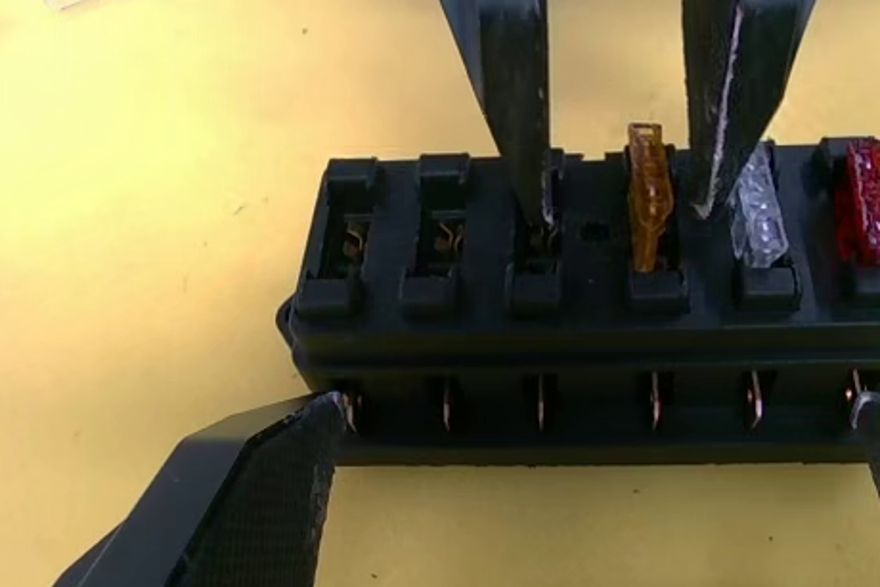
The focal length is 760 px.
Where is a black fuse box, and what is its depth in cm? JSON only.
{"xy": [483, 339], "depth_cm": 10.7}
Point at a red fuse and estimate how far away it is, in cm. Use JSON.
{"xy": [869, 230], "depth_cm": 10.1}
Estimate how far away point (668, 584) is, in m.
0.112
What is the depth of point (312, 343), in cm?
10.9
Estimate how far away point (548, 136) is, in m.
0.101
